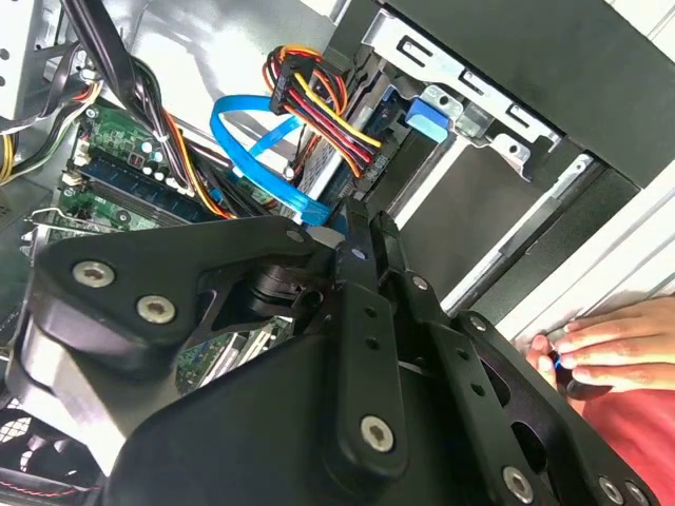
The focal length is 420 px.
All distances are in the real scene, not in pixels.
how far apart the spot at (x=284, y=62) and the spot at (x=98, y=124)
8.3 inches.
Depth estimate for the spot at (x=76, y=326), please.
2.7 inches.
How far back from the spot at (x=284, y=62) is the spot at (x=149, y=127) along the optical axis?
3.5 inches.
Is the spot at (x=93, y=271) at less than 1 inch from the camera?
No.
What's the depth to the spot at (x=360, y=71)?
9.0 inches.
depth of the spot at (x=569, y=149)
6.2 inches.
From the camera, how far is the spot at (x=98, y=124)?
11.9 inches.
